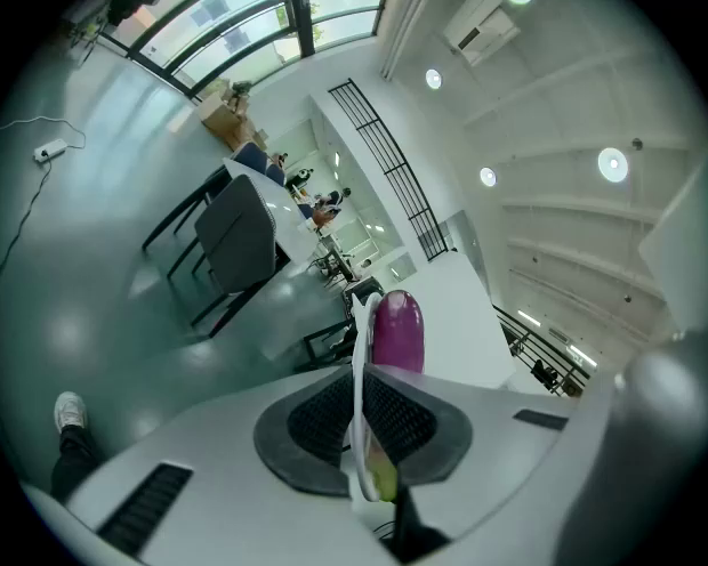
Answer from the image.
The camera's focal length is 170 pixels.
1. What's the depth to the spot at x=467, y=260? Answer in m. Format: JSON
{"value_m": 4.4}
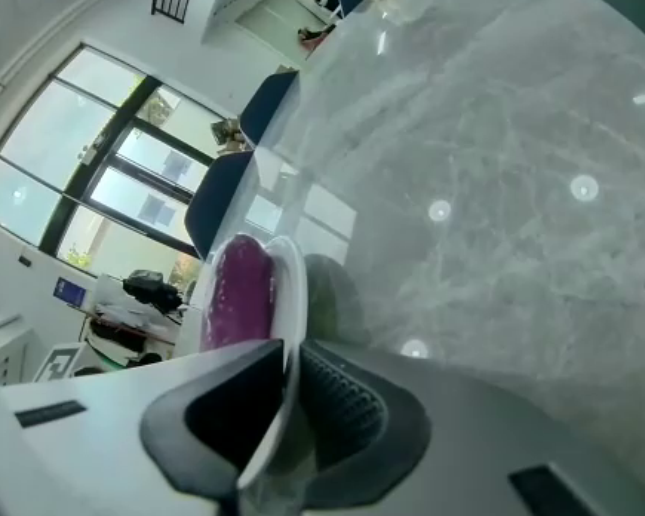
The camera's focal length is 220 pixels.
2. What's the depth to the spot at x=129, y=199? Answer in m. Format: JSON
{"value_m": 2.8}
